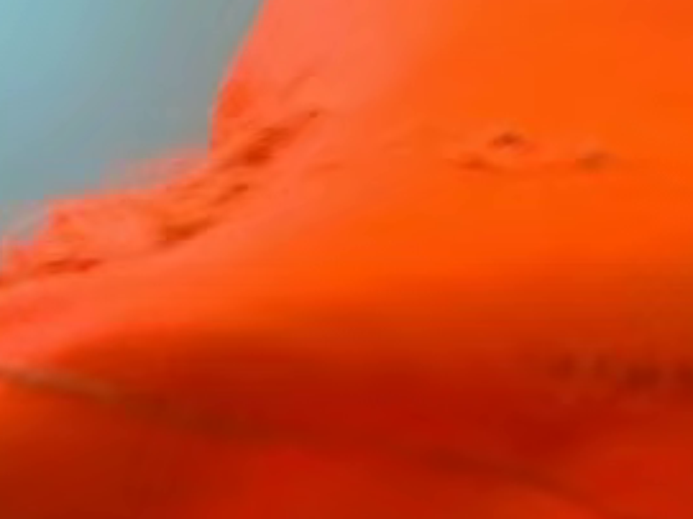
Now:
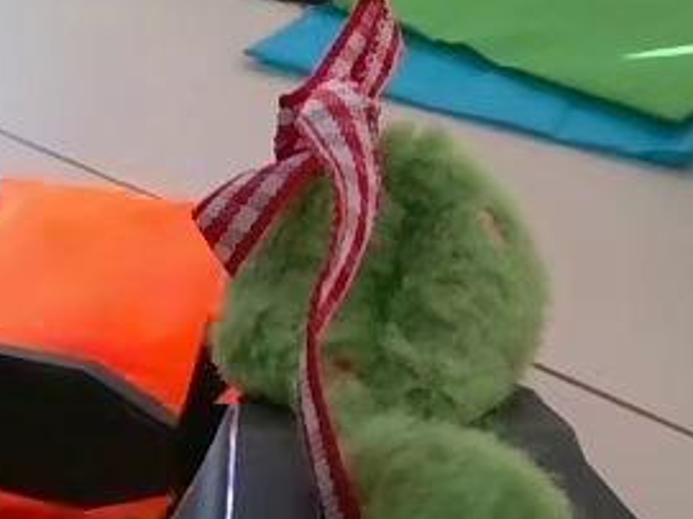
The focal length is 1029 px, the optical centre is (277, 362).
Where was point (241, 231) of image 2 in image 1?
moved
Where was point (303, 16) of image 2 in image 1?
out of view
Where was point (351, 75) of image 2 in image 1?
moved
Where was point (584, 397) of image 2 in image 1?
out of view
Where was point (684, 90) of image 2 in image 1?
out of view
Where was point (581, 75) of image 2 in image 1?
out of view
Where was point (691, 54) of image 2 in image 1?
out of view
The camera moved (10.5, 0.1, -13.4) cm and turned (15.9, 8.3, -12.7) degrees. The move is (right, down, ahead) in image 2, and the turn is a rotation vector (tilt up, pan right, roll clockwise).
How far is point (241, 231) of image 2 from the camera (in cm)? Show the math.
In image 1: it moved, so can't triangulate
Depth ≈ 8.7 cm
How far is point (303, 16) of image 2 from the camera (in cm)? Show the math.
In image 1: out of view, so can't triangulate
Depth ≈ 51.4 cm
